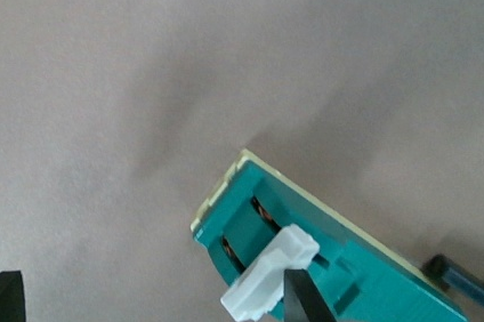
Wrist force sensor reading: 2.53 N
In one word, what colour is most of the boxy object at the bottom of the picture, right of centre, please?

Teal

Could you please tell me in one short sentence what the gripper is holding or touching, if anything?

The gripper's dark finger appears to be touching, or right next to, the white block-like piece.

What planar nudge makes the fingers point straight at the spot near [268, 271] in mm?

right: 42 and up: 4

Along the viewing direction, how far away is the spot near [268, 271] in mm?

160

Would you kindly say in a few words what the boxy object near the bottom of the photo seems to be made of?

Apparently moulded plastic

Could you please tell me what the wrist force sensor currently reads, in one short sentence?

The wrist force sensor reads 2.53 N.

